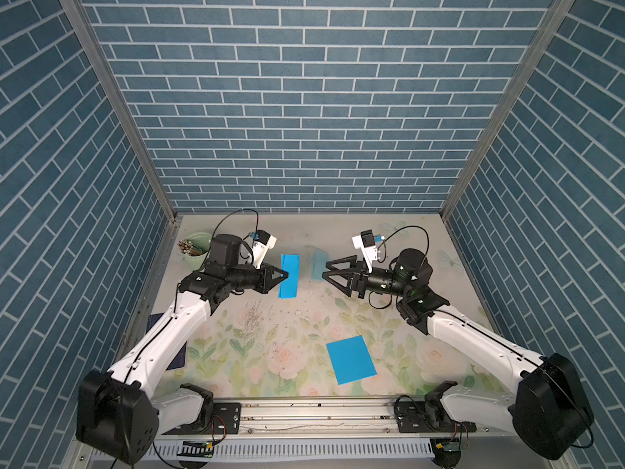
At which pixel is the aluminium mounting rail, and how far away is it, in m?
(367, 417), 0.771 m
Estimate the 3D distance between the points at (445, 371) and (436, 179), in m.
0.70
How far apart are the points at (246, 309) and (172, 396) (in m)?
0.39
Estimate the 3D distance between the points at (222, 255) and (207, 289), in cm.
7.8
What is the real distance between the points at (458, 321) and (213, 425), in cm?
63.9
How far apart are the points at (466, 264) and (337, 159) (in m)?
0.65
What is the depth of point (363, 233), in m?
0.65
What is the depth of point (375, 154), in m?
1.05
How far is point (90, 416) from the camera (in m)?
0.40
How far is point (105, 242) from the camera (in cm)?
84.5
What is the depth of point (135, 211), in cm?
100.4
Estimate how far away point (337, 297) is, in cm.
98.4
